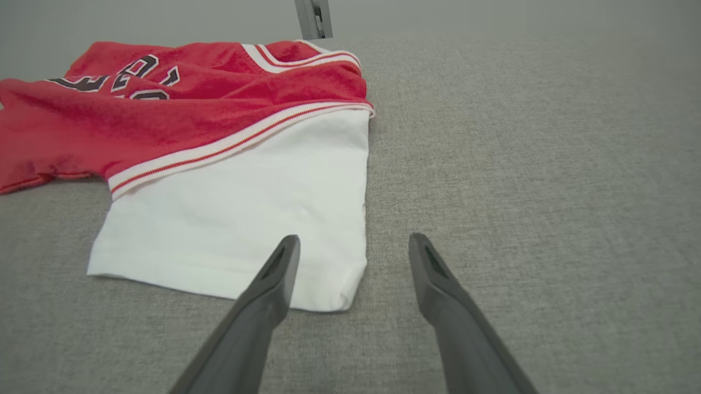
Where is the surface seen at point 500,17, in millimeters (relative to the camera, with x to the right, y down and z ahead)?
(309, -413, 541)

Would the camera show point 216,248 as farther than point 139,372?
Yes

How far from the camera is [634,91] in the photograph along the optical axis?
0.609 feet

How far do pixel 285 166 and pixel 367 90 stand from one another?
100 mm

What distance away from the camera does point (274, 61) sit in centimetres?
21.0

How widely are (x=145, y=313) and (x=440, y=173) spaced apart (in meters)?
0.155

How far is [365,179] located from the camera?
14.4 cm

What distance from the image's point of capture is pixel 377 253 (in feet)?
0.393

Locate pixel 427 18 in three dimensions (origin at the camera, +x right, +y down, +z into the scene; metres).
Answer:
(0.164, -0.422, 0.564)

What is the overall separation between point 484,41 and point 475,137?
17.3 cm

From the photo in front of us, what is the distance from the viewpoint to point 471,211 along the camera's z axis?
0.130 meters

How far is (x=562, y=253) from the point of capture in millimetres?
114

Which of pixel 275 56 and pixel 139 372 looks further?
pixel 275 56

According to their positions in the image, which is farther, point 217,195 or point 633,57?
point 633,57

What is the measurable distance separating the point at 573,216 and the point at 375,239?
0.307 ft

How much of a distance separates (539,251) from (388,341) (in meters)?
0.077

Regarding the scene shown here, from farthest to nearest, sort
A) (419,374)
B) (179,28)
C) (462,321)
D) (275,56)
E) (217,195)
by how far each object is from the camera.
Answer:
(179,28), (275,56), (217,195), (419,374), (462,321)

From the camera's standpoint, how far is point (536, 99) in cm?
18.3

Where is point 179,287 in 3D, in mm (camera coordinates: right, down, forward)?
(-76, 31, 118)

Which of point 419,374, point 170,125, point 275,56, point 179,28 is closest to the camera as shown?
point 419,374

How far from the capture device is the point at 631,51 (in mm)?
235

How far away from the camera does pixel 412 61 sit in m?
0.239

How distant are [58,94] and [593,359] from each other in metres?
0.335
